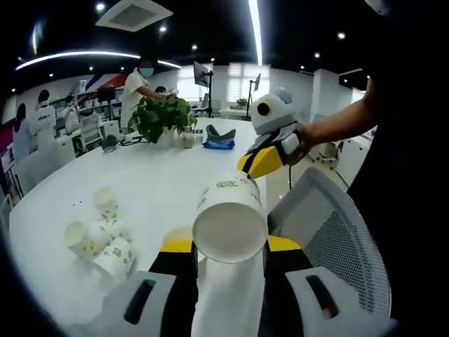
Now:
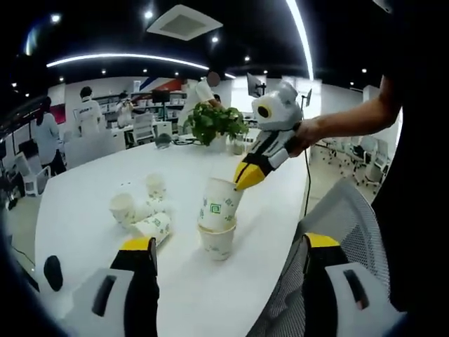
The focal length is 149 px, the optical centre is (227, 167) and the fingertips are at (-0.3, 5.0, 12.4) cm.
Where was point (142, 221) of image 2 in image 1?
[102, 252]
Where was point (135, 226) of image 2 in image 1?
[95, 262]
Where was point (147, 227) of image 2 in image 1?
[108, 260]
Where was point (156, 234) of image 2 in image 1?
[121, 267]
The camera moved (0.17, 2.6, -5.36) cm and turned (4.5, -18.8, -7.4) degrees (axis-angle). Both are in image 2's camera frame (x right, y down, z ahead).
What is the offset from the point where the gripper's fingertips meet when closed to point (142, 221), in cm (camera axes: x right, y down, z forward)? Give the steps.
Match in image 1: (102, 252)
Lens distortion: too large to triangulate
Depth ≈ 26.0 cm
Right of the camera ≈ -18.1 cm
Down from the camera ≈ 11.2 cm
Offset = (right, down, depth) - fingertips = (-18.1, 11.2, 26.0) - (-0.3, 5.0, 12.4) = (-17.8, 6.2, 13.6) cm
Between the fingers? no
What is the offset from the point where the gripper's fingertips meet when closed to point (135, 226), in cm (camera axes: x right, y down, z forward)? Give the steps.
Match in image 1: (95, 262)
Lens distortion: too large to triangulate
Depth ≈ 23.4 cm
Right of the camera ≈ -18.3 cm
Down from the camera ≈ 11.5 cm
Offset = (right, down, depth) - fingertips = (-18.3, 11.5, 23.4) - (-0.3, 5.0, 12.4) = (-18.0, 6.5, 11.0) cm
Between the fingers? no
